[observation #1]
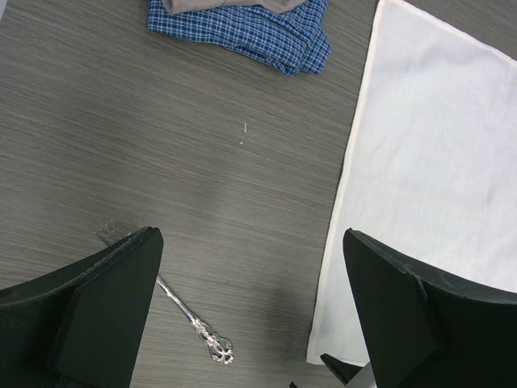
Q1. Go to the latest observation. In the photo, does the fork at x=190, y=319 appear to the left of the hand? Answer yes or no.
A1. Yes

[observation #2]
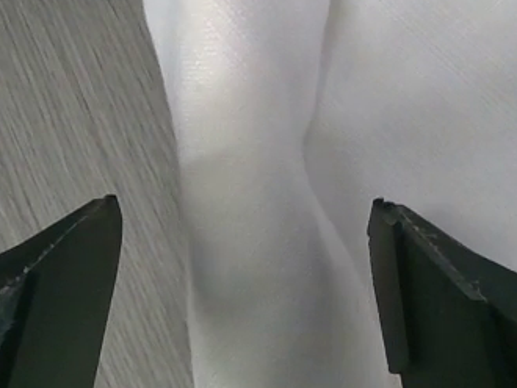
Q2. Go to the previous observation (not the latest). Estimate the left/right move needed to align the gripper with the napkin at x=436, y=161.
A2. 250 mm to the right

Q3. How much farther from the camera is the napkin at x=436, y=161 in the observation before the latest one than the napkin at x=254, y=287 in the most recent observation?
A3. 270 mm

